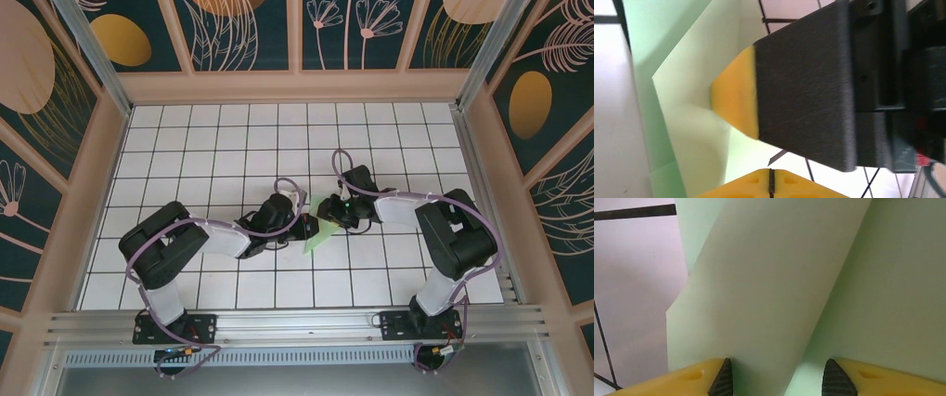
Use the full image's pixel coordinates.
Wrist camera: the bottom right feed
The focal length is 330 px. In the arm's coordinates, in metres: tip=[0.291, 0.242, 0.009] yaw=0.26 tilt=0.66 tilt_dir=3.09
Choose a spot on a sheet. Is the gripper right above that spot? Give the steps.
Sheet: at (793, 240)
Where the gripper would land: (791, 366)
Error right in the picture: about 0.003 m
Error up in the picture: about 0.039 m
Picture right, in the arm's axes = (cos(yaw), sin(yaw)) = (cos(0.26), sin(0.26)) = (0.966, 0.257)
Picture up, in the arm's axes = (-sin(yaw), cos(yaw)) = (-0.257, 0.966)
Move = error right * picture right + error up * picture up = 0.003 * (0.966, 0.257) + 0.039 * (-0.257, 0.966) = (-0.007, 0.038) m
New position = tip + move = (0.291, 0.242) + (-0.007, 0.038) = (0.284, 0.280) m
Length of the move = sqrt((-0.007)^2 + 0.038^2) = 0.039 m
Lined up (within 0.02 m)? 0.039 >= 0.02, so no
